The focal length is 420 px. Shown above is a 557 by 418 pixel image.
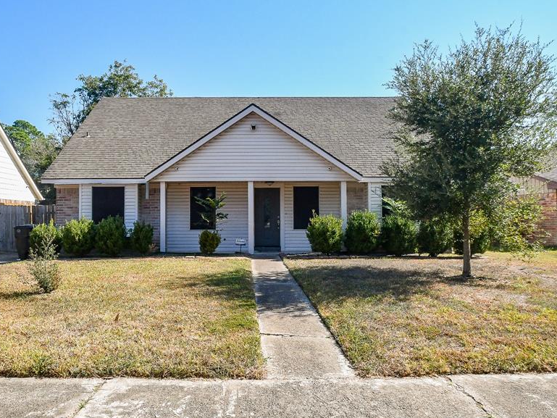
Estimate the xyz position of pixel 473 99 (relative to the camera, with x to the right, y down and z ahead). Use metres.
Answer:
(4.00, -2.25, 8.90)

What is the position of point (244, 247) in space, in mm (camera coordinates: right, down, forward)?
(-1286, 1431, 15800)

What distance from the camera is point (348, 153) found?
16755 mm

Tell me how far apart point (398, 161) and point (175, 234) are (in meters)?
8.77

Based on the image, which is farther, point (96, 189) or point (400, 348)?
point (96, 189)

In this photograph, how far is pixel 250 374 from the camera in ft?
13.6

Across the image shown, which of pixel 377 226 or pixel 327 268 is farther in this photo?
pixel 377 226

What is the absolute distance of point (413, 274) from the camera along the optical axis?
9992 millimetres

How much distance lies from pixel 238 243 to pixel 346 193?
4.26 meters

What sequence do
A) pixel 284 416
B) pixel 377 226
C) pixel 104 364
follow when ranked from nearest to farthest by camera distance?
pixel 284 416, pixel 104 364, pixel 377 226

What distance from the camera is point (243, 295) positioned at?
24.7ft

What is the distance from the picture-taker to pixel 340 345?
16.7ft

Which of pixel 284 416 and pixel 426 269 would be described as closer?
pixel 284 416

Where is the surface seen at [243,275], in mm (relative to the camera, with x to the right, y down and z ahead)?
(-826, 1531, 9747)

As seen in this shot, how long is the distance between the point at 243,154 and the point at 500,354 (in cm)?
1110

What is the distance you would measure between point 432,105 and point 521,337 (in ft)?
18.4

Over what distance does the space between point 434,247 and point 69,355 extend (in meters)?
12.0

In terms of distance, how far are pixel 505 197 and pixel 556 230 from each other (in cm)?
1062

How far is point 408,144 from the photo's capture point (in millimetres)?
9931

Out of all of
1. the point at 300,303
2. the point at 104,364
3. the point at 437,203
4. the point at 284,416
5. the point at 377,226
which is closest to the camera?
the point at 284,416

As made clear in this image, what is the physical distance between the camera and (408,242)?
13.9 meters

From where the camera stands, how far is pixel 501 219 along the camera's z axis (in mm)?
9457

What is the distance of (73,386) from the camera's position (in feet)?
12.5
